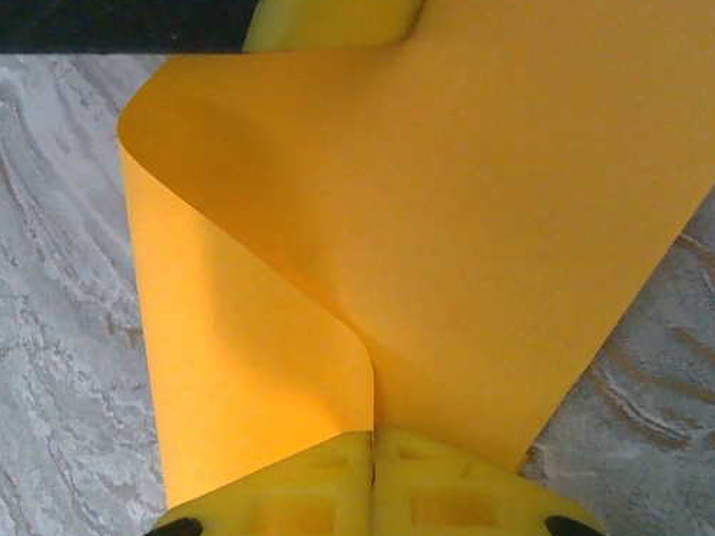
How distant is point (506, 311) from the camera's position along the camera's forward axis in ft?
0.286

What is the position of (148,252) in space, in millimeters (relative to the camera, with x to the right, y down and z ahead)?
(-45, -3, 120)

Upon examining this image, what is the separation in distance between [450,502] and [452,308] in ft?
0.099

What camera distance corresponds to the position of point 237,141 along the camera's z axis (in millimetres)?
112

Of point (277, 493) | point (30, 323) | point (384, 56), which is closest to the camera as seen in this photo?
point (277, 493)

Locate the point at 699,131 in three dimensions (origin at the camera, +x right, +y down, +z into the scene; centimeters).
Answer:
(4.7, -1.9, 7.5)

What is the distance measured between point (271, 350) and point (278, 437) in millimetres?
16

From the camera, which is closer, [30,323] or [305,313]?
[305,313]

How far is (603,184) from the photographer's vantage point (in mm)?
80

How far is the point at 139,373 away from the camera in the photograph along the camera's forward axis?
0.125m

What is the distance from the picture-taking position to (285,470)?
0.252ft

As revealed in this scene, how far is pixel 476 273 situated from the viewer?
3.52 inches

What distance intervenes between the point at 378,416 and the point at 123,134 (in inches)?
3.22

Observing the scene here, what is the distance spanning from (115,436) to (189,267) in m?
0.046

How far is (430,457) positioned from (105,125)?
0.349ft

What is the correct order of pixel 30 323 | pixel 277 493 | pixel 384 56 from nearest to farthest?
1. pixel 277 493
2. pixel 384 56
3. pixel 30 323

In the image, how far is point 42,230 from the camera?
0.142 meters

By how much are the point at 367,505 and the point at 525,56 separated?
68mm

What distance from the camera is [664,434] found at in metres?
0.078

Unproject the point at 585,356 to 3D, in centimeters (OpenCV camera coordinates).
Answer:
(3.4, 1.3, 8.2)

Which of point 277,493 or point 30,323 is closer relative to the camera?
point 277,493

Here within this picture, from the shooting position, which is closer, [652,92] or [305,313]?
[652,92]

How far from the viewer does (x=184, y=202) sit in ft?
0.384
